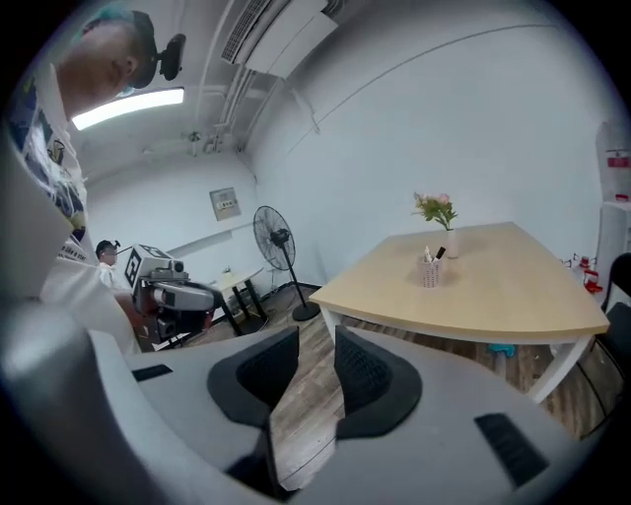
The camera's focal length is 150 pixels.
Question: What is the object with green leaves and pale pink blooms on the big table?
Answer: It is a bunch of flowers in a vase.

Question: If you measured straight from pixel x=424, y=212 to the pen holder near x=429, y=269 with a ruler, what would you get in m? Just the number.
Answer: 0.311

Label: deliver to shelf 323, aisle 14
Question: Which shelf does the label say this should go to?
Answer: Shelf 323

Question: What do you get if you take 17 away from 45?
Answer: Taking 17 away from 45 leaves 28.

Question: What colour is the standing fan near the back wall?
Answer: The standing fan is black.

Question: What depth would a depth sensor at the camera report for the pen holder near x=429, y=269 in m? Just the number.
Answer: 0.404

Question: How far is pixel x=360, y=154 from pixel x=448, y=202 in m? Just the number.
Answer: 0.985

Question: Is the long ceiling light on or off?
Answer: The ceiling light is on.

